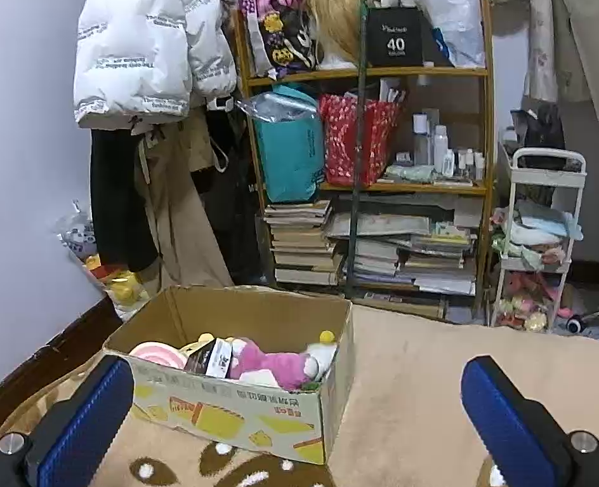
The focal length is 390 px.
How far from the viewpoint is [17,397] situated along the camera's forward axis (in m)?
0.967

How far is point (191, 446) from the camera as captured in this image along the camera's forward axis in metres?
0.373

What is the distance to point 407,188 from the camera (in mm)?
1040

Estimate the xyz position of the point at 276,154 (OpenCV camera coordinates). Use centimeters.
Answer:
(-6.3, -24.3, 105.5)

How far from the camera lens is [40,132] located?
1.016 metres

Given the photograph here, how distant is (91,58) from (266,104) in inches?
18.92

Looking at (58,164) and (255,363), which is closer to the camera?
(255,363)

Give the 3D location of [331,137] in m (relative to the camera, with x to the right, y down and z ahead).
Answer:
(0.088, -0.291, 1.049)

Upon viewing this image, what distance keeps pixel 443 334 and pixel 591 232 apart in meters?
1.057

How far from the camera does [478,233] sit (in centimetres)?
107.7

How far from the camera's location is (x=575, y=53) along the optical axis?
0.822 meters

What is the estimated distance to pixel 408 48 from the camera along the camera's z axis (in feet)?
2.921

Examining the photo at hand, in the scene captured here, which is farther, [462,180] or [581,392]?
[462,180]

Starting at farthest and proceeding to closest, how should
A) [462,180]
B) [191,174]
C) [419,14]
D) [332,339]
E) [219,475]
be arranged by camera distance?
[191,174]
[462,180]
[419,14]
[332,339]
[219,475]

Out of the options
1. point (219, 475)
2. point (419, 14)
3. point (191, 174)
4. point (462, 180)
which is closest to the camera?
point (219, 475)

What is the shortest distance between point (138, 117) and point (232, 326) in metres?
0.673

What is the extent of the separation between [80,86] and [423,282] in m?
1.069

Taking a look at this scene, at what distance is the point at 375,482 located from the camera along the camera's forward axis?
31.9cm

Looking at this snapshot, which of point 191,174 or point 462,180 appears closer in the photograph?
point 462,180

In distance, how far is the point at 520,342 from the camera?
46.6 cm

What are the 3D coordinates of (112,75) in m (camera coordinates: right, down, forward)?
(-0.407, -0.368, 0.730)

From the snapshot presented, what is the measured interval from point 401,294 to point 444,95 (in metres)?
0.652

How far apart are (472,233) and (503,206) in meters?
0.131
